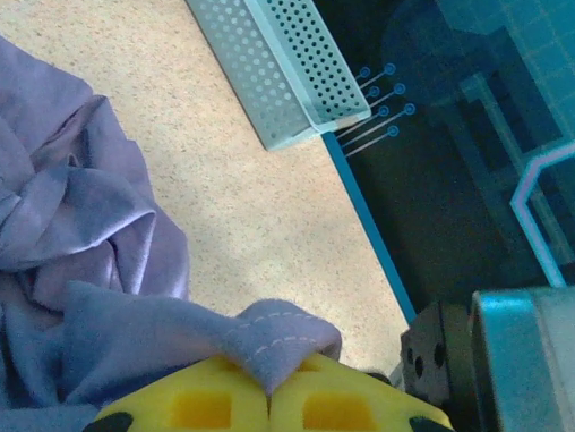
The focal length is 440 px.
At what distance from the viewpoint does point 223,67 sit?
1.894 ft

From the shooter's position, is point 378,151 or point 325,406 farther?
point 378,151

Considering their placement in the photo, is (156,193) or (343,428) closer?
(343,428)

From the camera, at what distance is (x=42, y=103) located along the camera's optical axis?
328 mm

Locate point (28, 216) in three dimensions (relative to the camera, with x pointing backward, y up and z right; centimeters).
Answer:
(-26.8, 0.0, -16.3)

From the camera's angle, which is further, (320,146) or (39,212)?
(320,146)

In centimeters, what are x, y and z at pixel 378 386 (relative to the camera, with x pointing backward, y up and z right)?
(-7.3, -2.8, 1.5)

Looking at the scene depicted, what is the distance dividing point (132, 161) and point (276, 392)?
0.33m

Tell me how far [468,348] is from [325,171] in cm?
56.8

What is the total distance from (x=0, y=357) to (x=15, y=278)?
94mm

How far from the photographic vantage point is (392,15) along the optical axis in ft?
2.29

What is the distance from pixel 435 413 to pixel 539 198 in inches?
25.86

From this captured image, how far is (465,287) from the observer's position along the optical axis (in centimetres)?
70.6

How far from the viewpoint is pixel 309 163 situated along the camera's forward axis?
0.66 metres

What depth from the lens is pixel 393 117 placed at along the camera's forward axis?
0.72 metres

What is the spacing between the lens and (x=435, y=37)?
668 mm

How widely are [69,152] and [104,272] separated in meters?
0.11

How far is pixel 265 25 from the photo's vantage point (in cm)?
71.7

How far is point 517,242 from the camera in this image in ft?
2.15

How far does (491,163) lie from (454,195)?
2.78 inches

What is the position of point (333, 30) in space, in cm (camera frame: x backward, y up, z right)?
(-75.2, 31.9, 7.8)

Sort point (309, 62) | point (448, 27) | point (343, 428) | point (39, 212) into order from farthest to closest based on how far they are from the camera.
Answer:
point (309, 62)
point (448, 27)
point (39, 212)
point (343, 428)

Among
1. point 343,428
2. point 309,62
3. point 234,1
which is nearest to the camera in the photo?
point 343,428
